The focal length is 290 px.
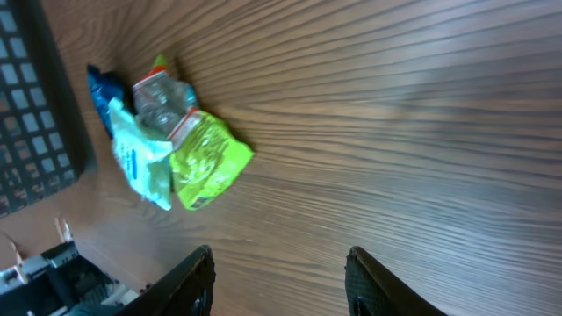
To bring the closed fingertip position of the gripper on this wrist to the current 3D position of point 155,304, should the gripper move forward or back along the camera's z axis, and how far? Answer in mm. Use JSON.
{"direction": "back", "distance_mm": 36}

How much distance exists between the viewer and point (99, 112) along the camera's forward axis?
0.361 meters

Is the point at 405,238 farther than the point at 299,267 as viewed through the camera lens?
No

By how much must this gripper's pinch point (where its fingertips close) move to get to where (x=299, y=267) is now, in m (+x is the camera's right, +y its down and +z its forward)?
(0.023, 0.085, 0.214)

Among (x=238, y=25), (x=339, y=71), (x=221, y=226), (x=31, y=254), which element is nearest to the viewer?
(x=339, y=71)

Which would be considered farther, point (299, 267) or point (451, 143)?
point (299, 267)

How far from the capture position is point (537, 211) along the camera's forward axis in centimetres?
17.1

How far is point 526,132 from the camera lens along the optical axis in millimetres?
162

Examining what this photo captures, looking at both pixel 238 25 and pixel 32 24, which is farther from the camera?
pixel 32 24

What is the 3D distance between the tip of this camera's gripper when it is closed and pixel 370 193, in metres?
0.156

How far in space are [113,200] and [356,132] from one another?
1.670 feet

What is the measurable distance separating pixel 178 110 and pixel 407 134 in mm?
209

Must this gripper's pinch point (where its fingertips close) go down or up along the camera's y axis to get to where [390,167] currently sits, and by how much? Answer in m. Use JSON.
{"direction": "up", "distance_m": 0.027}

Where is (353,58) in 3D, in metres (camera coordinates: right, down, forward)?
(0.054, -0.071, 0.204)

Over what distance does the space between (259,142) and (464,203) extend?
0.582 ft

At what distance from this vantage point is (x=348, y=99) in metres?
0.216

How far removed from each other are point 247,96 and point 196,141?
68mm

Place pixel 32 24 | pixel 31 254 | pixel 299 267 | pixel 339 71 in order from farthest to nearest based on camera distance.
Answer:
pixel 31 254
pixel 32 24
pixel 299 267
pixel 339 71

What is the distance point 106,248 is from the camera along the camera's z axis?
673 mm

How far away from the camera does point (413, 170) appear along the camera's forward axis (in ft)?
0.676

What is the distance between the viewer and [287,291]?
336 mm

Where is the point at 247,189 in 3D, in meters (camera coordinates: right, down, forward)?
(-0.034, 0.036, 0.315)

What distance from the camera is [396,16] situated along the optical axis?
0.180 meters

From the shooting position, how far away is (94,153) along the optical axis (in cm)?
52.3

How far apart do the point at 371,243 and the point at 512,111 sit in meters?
0.143

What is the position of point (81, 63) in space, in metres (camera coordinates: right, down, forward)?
(-0.307, -0.145, 0.439)

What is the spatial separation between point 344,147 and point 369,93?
48 mm
